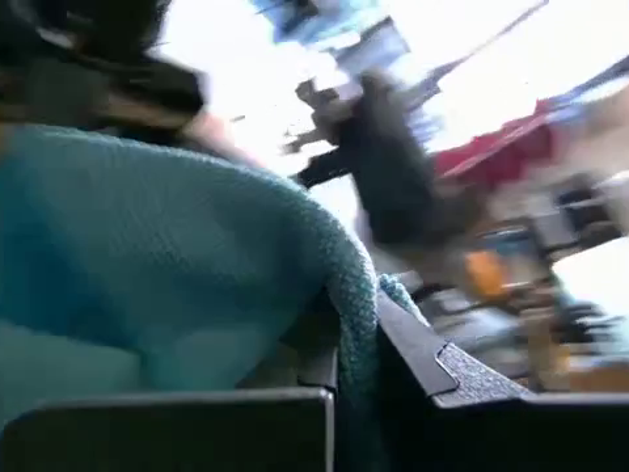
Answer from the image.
The distance from the camera to point <615, 131> comes out to 3.22 metres.
The fabric at <123, 262> lies at roughly 0.10 metres from the camera.
Point <108, 80> has a depth from the camera of 0.17 metres.
Of point <621, 101> and point <621, 333>, nearest the camera position is point <621, 101>.
Seen from the camera, point <493, 380> lies at a depth of 0.06 metres.
In this image, the depth of point <612, 163> is roughly 3.31 metres.
